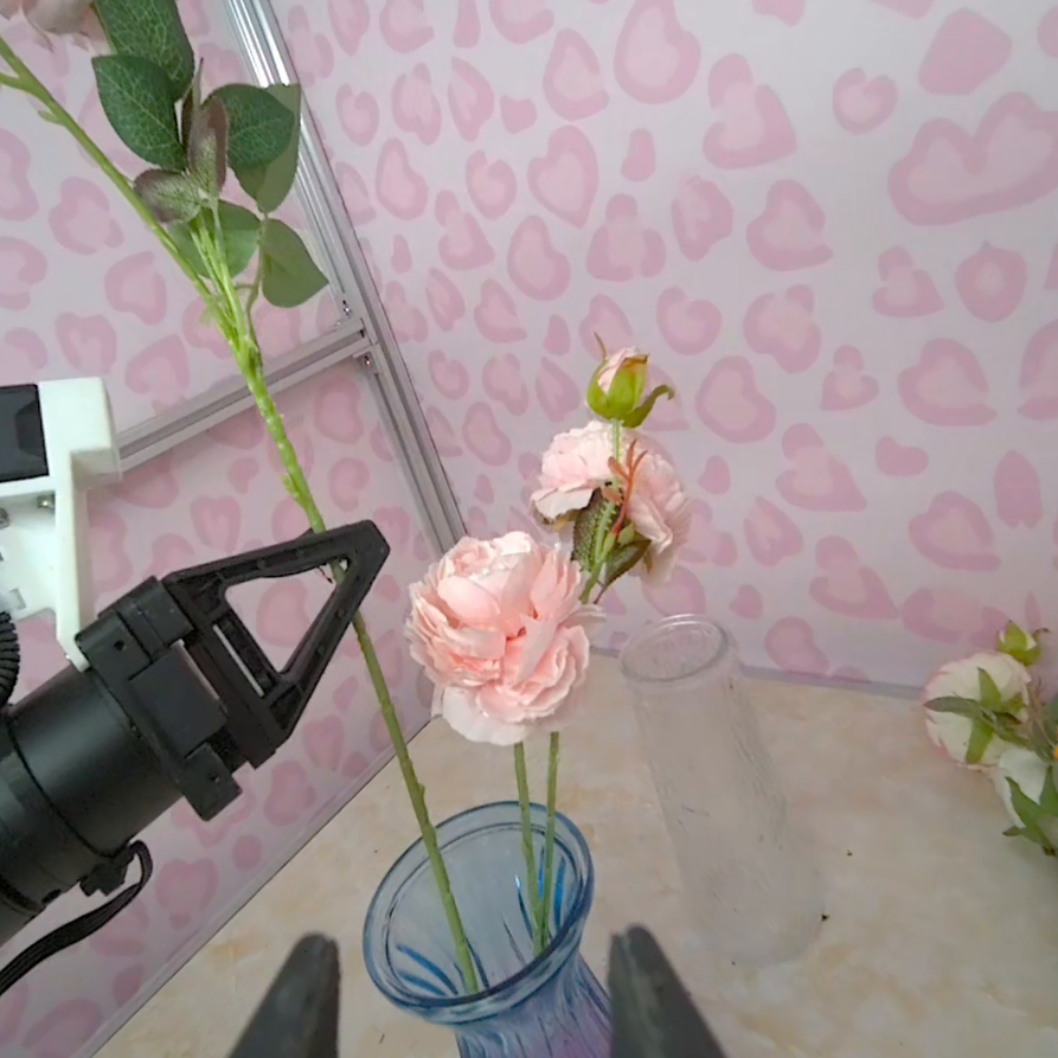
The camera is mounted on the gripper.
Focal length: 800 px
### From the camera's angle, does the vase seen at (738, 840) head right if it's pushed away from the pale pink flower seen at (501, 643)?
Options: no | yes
yes

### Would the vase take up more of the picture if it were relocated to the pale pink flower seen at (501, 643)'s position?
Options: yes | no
yes

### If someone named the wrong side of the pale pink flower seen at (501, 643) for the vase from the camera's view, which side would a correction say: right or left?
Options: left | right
right

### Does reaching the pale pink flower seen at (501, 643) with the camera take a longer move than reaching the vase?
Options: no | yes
no

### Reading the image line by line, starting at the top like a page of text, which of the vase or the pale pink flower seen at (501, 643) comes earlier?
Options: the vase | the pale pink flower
the pale pink flower

